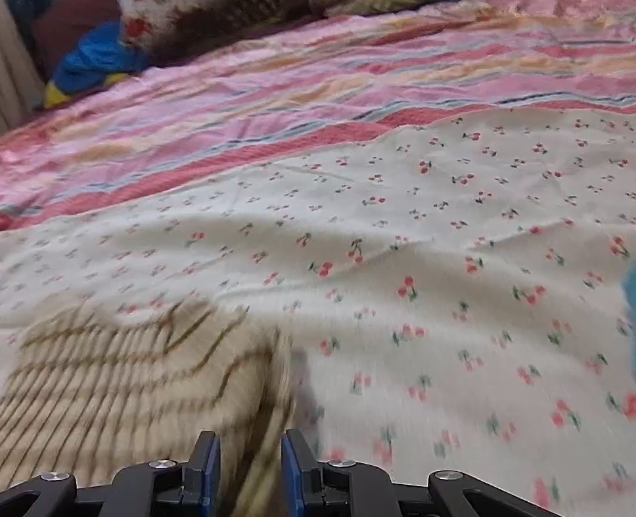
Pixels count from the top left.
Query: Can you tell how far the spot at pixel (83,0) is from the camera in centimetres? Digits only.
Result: 173.4
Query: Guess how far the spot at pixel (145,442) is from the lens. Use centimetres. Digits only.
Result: 19.1
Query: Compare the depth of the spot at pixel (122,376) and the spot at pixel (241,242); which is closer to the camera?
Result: spot at pixel (122,376)
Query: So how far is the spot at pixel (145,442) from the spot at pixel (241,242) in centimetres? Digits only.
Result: 21.4
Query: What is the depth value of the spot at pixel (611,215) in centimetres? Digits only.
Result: 31.3
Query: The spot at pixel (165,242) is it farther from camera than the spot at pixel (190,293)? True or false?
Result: true
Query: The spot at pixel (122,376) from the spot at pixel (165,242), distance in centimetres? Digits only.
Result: 19.9
